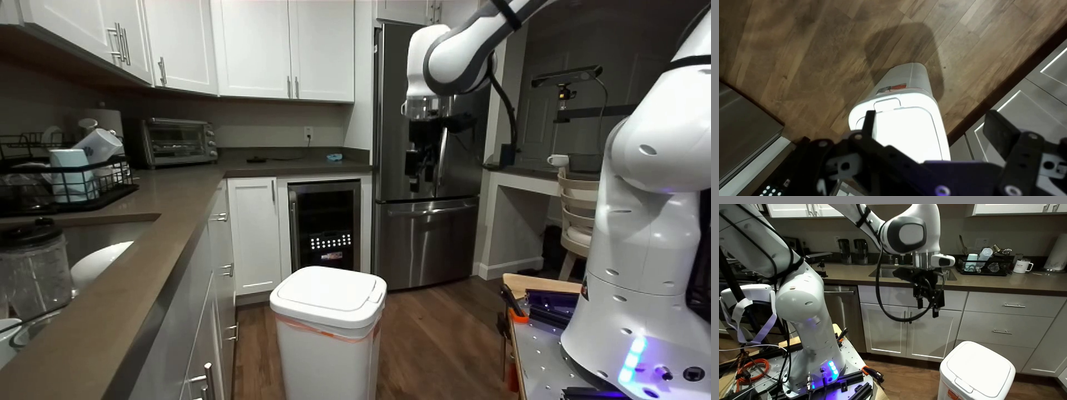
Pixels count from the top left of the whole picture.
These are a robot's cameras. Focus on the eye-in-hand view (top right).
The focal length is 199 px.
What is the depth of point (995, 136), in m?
0.145
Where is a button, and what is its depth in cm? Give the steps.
Position in the image: (887, 104)
Opposite edges: (873, 107), (899, 102)
Size in the image = sqrt((899 - 873)^2 + (107 - 102)^2) = 26 px
Actual size: about 8.7 cm
Depth = focal length * actual size / size in the image = 199 * 8.7 / 26 = 66.6 cm
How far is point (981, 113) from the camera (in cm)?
122.2
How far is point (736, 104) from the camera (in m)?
1.312
